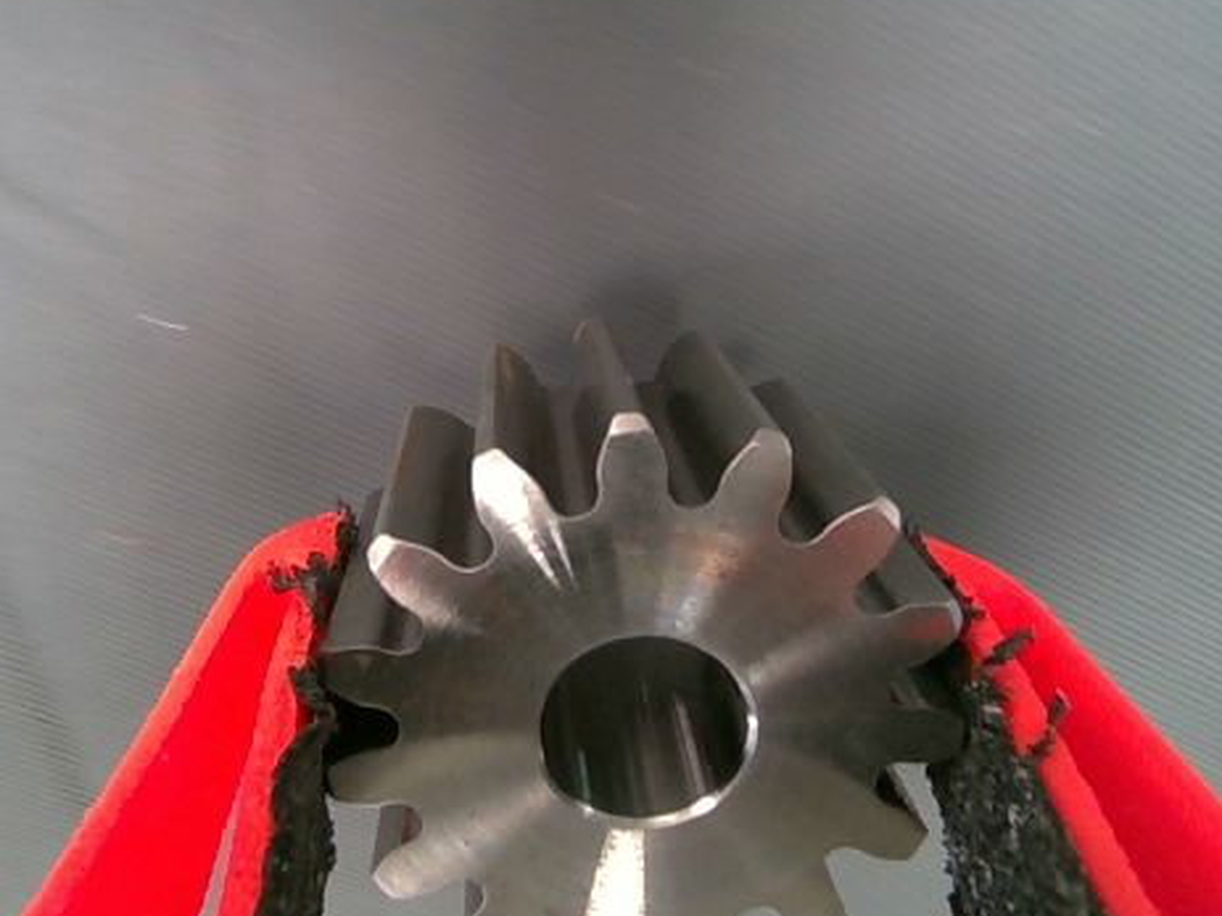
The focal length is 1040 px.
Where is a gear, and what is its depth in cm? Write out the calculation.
Pixel: (645, 695)
Edges: (333, 629), (956, 629)
Size in pixels = 956 - 333 = 623 px
Actual size ≈ 4.5 cm
Depth = focal length · actual size / size in pixels = 1040 · 4.5 / 623 = 7.5 cm
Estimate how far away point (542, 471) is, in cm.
7.5
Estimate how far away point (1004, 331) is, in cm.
12.3
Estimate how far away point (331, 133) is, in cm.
11.1
